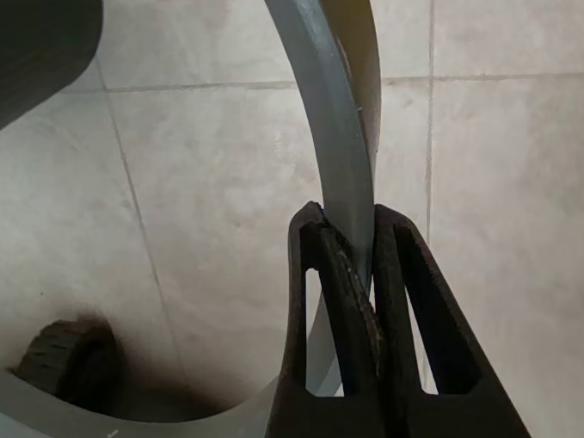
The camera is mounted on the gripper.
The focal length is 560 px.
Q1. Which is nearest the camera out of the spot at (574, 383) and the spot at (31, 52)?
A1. the spot at (31, 52)

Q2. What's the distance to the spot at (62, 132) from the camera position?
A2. 22.5 in

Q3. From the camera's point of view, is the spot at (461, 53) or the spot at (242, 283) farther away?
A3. the spot at (242, 283)

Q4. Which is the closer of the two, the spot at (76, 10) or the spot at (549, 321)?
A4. the spot at (76, 10)

